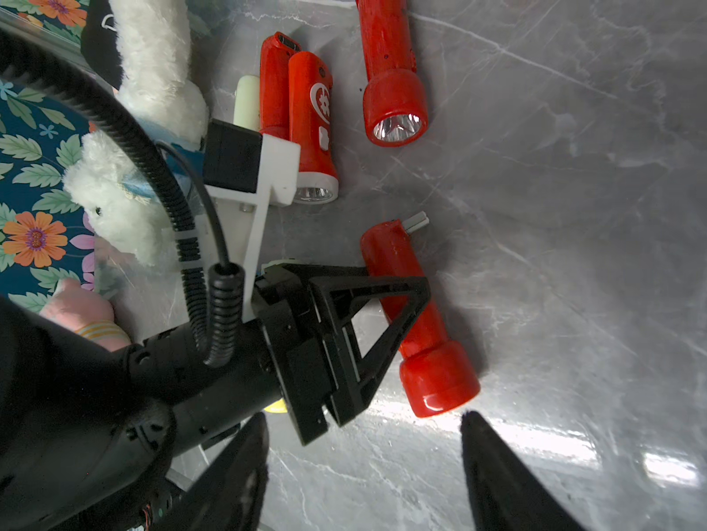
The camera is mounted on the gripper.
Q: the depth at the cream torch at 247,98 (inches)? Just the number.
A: 11.7
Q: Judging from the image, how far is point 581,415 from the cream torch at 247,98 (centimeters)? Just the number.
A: 35.8
